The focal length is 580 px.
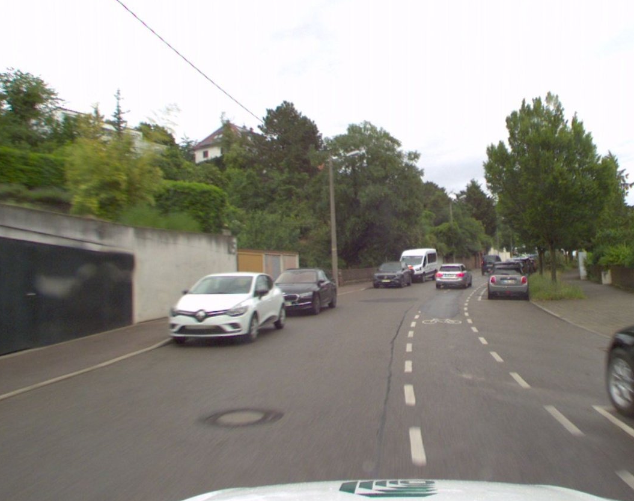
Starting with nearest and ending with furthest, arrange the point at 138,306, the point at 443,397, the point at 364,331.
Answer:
the point at 443,397 < the point at 364,331 < the point at 138,306

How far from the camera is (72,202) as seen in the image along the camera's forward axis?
73.3ft

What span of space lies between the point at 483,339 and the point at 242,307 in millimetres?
5129

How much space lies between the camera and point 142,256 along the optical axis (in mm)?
17019

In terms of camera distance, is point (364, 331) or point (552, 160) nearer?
point (364, 331)

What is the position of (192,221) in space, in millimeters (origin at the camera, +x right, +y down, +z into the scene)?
(-4640, -1073, 23057)

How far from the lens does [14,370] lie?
10182 millimetres

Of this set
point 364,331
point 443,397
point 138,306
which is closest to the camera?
point 443,397

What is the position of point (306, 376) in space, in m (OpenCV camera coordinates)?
(-0.12, 1.82, 8.54)

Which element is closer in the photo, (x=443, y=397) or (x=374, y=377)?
(x=443, y=397)

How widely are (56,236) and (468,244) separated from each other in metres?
66.0

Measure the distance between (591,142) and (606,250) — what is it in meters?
8.36

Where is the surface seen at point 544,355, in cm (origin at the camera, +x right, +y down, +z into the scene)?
(397, 180, 967)

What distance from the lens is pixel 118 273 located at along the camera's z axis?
15795 mm

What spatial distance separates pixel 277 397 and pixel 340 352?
3.73 metres

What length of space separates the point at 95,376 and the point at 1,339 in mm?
3467

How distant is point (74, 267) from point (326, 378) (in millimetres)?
8174

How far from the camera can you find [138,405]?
23.2 feet

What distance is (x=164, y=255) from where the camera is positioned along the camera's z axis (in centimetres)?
1833

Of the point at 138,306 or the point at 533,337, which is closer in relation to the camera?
the point at 533,337

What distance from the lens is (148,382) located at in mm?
8649

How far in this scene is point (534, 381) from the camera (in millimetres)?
7570

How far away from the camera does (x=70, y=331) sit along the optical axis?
13.8 m
